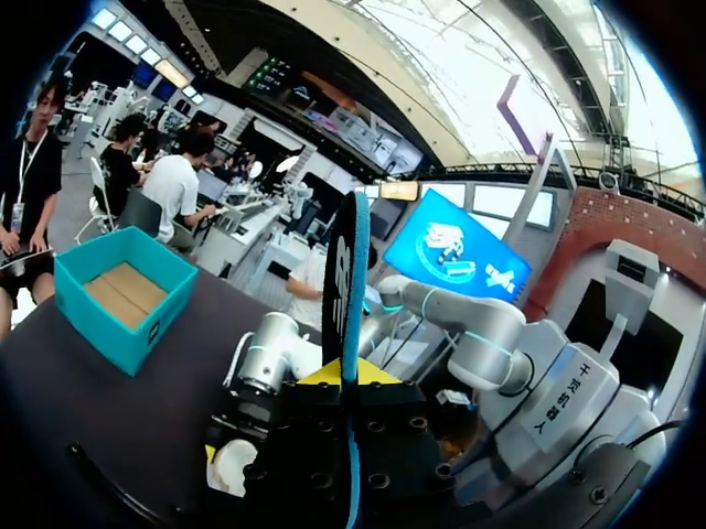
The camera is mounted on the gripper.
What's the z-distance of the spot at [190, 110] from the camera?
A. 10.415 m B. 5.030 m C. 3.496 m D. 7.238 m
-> B
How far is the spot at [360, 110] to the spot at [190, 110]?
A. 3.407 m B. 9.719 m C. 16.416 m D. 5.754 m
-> D
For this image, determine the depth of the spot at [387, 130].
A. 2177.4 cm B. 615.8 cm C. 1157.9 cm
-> B
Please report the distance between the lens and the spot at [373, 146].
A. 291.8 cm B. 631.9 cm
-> B
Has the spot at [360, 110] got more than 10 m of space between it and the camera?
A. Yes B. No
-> B
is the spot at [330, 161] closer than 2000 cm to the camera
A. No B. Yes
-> B
